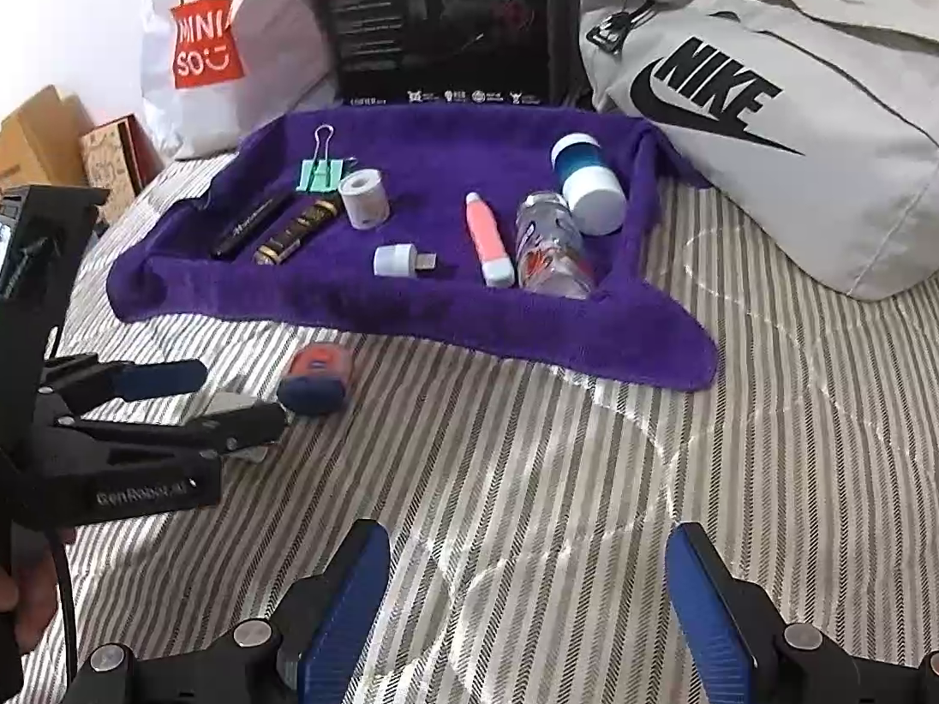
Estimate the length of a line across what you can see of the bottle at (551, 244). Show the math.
True span ≈ 3.4 cm
Endpoints: (518, 246), (584, 244)
Span in the image = √((584 − 518)² + (246 − 244)²) = 66 px
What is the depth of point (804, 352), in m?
0.260
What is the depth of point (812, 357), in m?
0.258
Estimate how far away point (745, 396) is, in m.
0.244
